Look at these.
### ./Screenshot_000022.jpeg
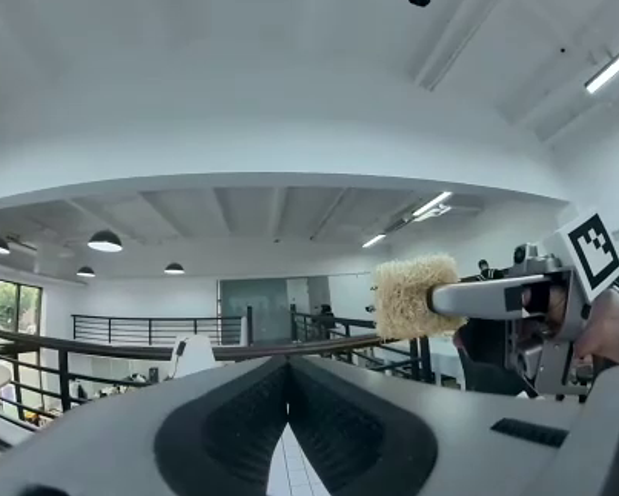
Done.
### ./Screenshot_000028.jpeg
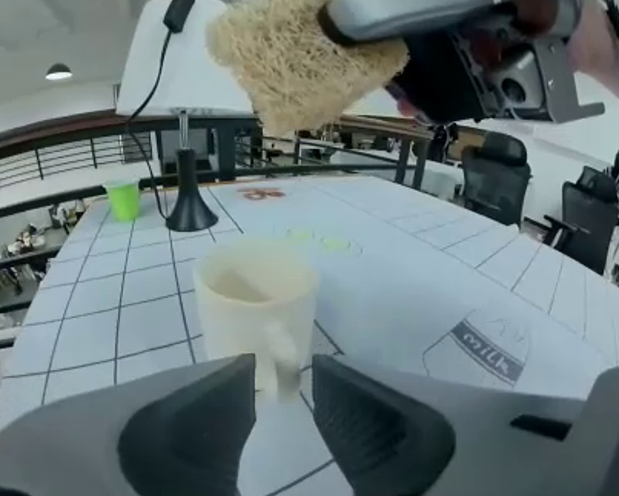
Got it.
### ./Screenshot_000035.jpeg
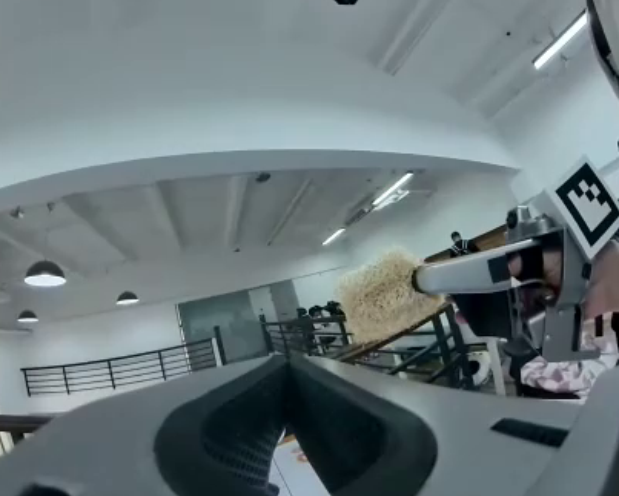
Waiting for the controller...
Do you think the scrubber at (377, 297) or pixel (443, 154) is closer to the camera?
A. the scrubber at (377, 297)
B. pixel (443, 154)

A

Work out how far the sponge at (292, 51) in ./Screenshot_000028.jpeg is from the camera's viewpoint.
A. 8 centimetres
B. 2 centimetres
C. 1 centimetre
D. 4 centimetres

A

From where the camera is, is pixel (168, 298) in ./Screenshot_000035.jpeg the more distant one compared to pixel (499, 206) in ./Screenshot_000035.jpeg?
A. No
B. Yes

B

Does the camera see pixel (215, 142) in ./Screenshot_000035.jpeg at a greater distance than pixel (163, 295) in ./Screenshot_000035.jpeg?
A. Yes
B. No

B

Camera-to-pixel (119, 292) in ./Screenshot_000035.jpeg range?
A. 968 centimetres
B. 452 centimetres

B

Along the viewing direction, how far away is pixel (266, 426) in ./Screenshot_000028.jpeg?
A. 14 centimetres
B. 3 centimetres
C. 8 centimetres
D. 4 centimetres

A

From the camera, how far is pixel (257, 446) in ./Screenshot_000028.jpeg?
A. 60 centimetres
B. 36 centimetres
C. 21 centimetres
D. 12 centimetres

D

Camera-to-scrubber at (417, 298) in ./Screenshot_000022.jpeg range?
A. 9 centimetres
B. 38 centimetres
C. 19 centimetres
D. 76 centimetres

C

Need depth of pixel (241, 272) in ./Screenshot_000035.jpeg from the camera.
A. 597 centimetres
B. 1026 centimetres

A

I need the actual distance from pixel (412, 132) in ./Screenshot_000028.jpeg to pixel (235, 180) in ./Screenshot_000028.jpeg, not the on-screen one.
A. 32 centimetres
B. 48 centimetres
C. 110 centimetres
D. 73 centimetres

C

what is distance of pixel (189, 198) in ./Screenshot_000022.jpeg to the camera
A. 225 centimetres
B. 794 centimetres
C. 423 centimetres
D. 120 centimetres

C

